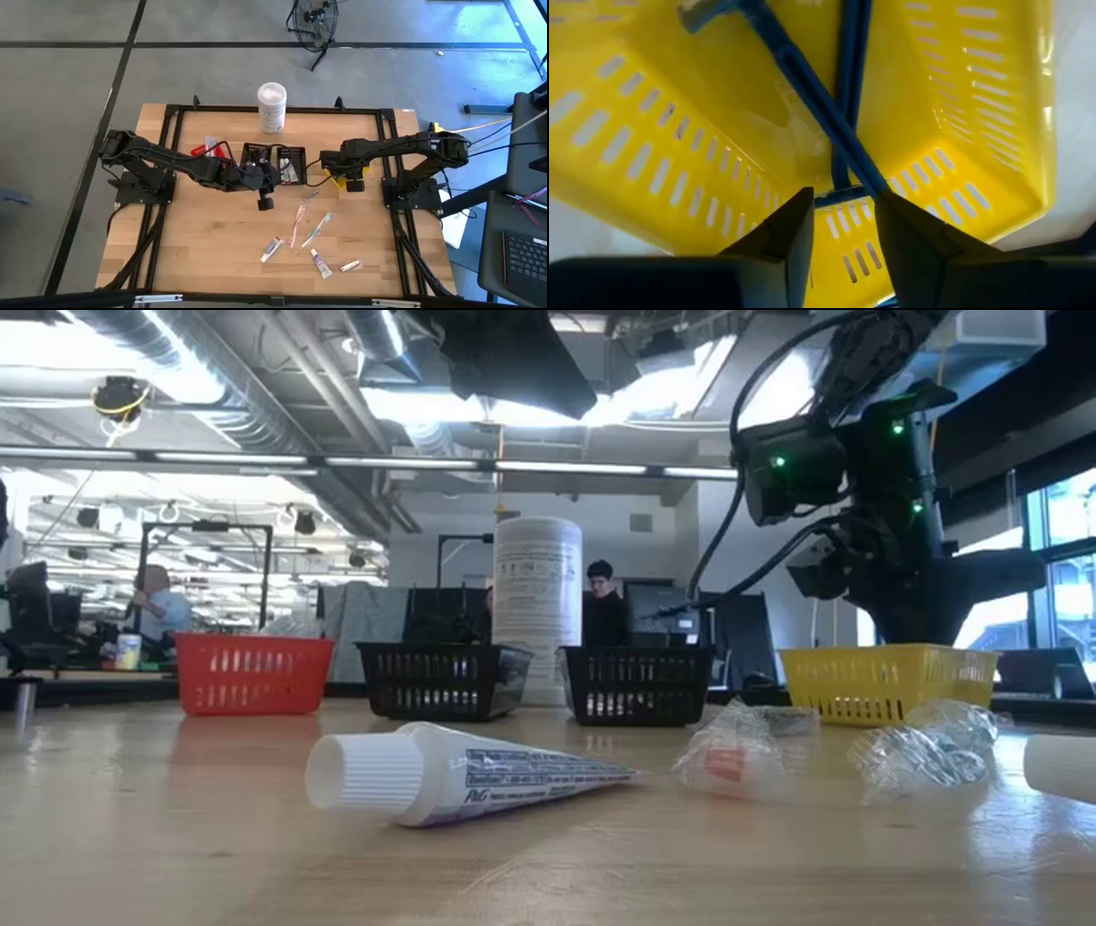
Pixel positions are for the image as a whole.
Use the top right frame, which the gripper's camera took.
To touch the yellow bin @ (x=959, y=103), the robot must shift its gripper five centimetres to the right, three centimetres up and two centimetres forward.
